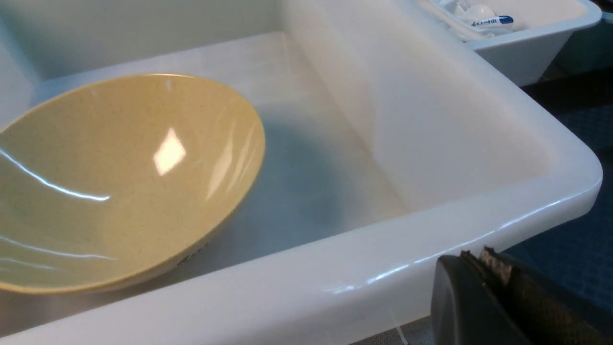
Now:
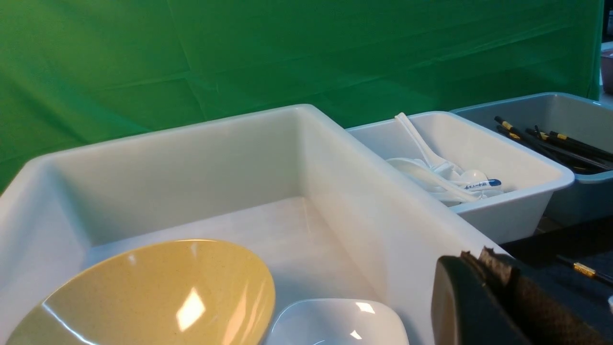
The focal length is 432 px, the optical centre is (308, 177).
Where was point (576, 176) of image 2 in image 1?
[604, 14]
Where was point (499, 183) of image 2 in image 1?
[511, 20]
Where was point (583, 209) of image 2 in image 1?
[595, 54]
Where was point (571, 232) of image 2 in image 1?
[576, 79]
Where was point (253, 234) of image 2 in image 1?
[230, 73]
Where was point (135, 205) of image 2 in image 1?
[91, 34]
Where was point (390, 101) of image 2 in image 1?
out of view
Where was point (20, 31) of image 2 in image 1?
out of view
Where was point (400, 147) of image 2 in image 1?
out of view
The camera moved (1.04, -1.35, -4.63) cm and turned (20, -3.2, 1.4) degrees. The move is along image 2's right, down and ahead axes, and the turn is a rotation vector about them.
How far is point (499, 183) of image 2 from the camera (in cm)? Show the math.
In image 1: (511, 20)
Lens distortion: small
Corrected for the turn = (511, 20) rotated by (-20, 3.2, -1.4) degrees = (525, 170)
Shift in x = 525 - 499 = 26 px
Pixels from centre = 525 - 308 = 217 px
Depth = (focal length * move right - pixels from centre * move ahead) / shift = (432 * 1.04 - 217 * (-4.63)) / 26 = (449.28 - (-1004.71)) / 26 = 1453.99 / 26 = 55.9 cm
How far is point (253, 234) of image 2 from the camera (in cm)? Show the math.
In image 1: (230, 73)
Lens distortion: small
Corrected for the turn = (230, 73) rotated by (-20, 3.2, -1.4) degrees = (256, 228)
Shift in y = 228 - 234 = -6 px, too small to triangulate
Depth by eye ~ 61.9 cm
